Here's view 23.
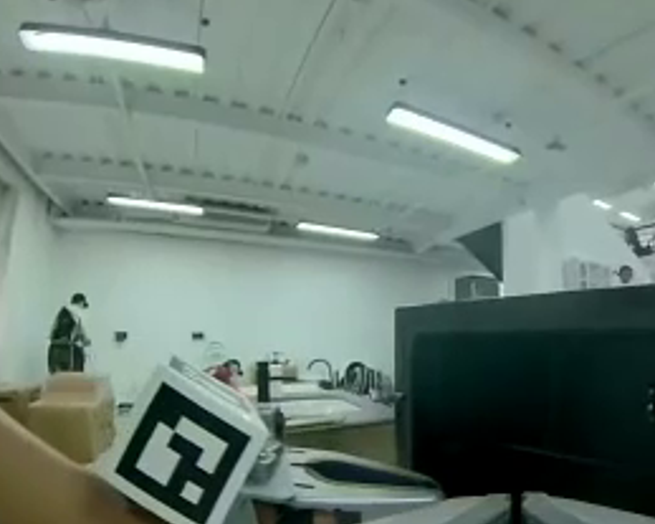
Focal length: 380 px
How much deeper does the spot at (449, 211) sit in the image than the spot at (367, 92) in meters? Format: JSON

{"answer_m": 2.12}

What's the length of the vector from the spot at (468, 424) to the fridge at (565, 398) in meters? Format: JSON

{"answer_m": 0.13}

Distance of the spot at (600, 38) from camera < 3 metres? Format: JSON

{"answer": true}

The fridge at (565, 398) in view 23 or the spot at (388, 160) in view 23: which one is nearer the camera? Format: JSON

{"answer": "fridge at (565, 398) in view 23"}

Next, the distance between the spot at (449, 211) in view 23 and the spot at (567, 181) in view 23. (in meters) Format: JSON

{"answer_m": 1.78}

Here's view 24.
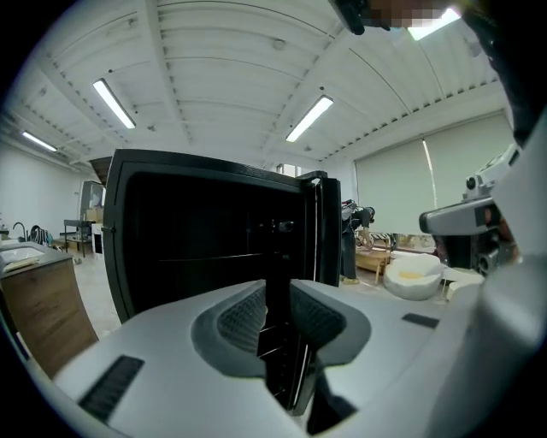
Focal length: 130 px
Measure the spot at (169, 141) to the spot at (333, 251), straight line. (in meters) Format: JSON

{"answer_m": 3.76}

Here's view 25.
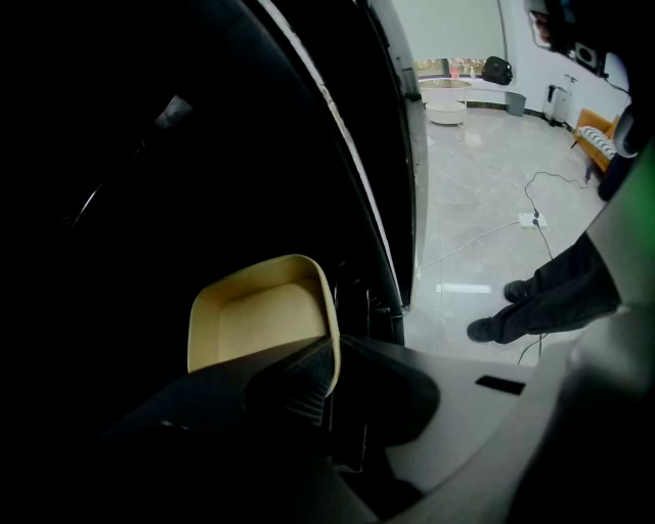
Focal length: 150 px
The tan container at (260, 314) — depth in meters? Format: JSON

{"answer_m": 0.15}

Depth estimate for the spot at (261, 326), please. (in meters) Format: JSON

{"answer_m": 0.14}

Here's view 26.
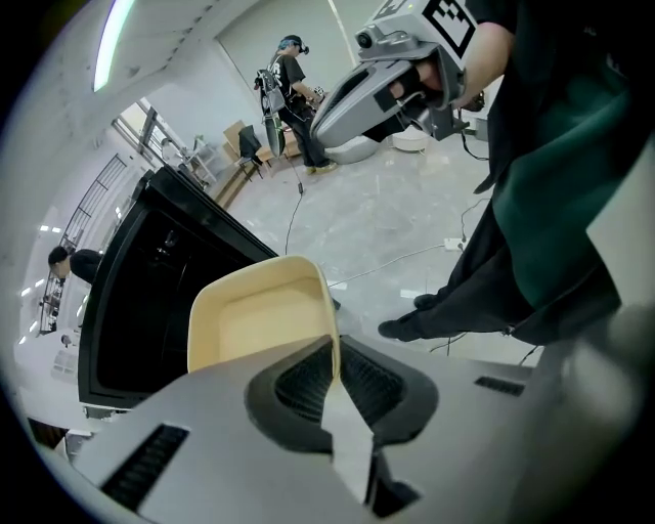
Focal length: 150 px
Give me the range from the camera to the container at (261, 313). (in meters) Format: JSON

{"answer_m": 0.15}

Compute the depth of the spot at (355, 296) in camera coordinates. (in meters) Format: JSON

{"answer_m": 1.05}

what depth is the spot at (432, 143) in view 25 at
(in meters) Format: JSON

{"answer_m": 1.11}

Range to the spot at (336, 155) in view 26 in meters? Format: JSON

{"answer_m": 1.75}

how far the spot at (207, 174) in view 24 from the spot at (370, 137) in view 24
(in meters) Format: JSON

{"answer_m": 3.46}

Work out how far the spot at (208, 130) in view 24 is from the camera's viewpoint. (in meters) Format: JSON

{"answer_m": 2.27}

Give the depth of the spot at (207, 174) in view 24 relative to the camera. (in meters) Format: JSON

{"answer_m": 0.17}

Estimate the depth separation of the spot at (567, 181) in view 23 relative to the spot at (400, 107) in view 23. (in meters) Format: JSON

{"answer_m": 1.00}

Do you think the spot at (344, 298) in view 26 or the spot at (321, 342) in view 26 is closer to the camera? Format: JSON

{"answer": "spot at (321, 342) in view 26"}

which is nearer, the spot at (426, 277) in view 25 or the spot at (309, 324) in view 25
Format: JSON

{"answer": "spot at (309, 324) in view 25"}

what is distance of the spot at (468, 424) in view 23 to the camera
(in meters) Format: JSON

{"answer_m": 0.42}

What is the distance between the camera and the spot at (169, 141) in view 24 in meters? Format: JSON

{"answer_m": 2.23}

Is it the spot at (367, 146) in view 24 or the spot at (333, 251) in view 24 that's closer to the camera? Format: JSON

{"answer": "spot at (333, 251) in view 24"}

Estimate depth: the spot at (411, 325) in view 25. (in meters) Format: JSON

{"answer_m": 0.68}

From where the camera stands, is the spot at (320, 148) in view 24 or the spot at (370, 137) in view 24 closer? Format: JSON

{"answer": "spot at (370, 137) in view 24"}

